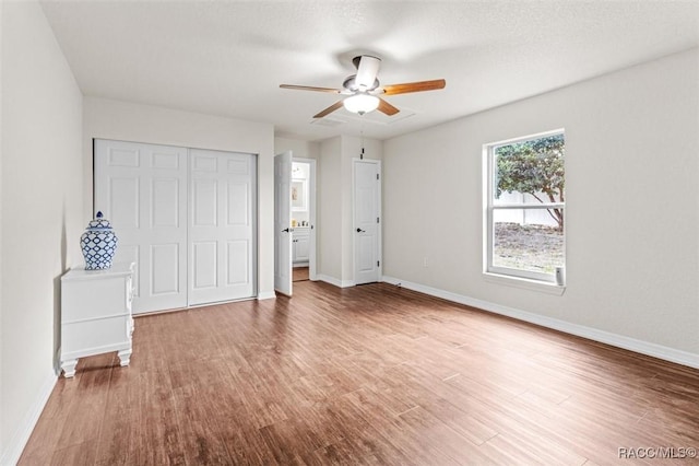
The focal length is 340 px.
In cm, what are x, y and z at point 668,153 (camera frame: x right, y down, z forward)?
(261, -65, 281)

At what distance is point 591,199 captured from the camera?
3305 mm

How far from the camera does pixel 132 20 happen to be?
7.61ft

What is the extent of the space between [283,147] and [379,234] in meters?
2.23

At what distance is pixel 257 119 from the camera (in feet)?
15.2

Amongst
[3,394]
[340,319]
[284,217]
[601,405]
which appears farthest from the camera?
[284,217]

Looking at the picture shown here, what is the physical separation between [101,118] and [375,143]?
12.8ft

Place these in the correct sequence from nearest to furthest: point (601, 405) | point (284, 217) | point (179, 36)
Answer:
1. point (601, 405)
2. point (179, 36)
3. point (284, 217)

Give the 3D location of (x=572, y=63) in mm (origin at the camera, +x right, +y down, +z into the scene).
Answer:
(1906, -1440, 2938)

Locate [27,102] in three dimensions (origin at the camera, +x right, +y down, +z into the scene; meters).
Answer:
(-1.84, -0.75, 1.97)

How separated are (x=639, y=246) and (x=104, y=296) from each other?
14.5 ft

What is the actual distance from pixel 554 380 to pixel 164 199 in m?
4.39

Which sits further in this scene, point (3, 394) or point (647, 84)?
point (647, 84)

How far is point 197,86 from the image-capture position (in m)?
3.46

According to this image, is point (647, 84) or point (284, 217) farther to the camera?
point (284, 217)

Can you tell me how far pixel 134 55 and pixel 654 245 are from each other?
4588 mm

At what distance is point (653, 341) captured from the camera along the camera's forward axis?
114 inches

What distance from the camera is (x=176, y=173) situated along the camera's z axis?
4297 mm

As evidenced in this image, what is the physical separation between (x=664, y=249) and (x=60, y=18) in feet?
15.8

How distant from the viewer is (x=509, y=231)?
4.18 metres

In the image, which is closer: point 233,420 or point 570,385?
point 233,420

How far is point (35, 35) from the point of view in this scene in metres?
2.10

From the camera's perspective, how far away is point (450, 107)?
4.14 metres
